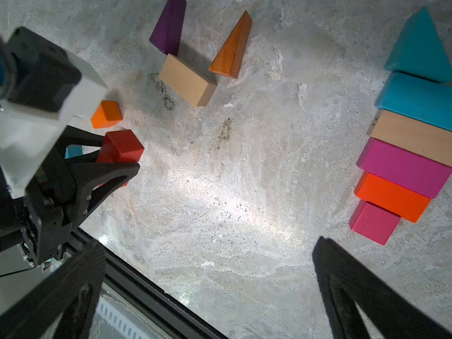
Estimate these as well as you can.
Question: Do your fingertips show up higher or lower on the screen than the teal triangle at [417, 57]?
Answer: Lower

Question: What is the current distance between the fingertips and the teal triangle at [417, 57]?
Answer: About 21.9 cm

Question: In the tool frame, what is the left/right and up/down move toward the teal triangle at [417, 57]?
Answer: 16.8 cm to the right; 7.0 cm up

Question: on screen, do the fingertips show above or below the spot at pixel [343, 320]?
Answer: Above

